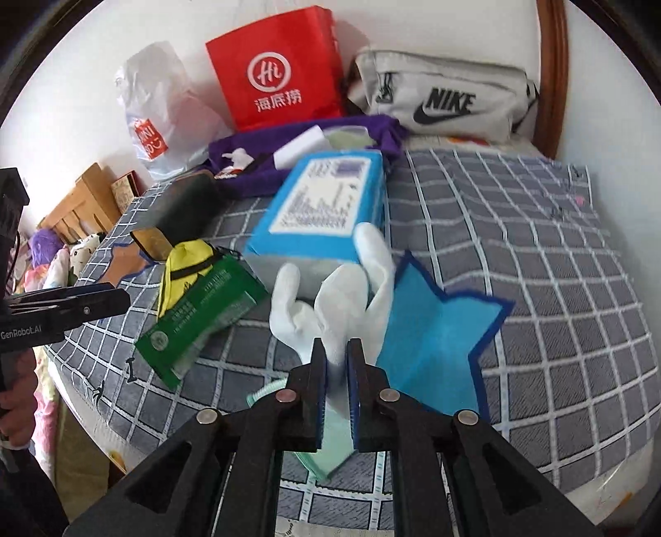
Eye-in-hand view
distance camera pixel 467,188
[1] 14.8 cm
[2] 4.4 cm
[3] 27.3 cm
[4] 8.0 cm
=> [3]
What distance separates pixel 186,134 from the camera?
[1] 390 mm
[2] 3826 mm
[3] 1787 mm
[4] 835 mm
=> [1]
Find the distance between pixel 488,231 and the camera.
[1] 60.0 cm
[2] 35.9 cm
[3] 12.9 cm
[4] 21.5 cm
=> [4]
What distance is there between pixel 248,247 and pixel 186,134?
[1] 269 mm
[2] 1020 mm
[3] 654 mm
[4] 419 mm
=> [4]
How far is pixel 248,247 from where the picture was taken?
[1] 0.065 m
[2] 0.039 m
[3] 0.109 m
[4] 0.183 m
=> [4]
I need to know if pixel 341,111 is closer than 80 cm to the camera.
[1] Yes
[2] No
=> [1]
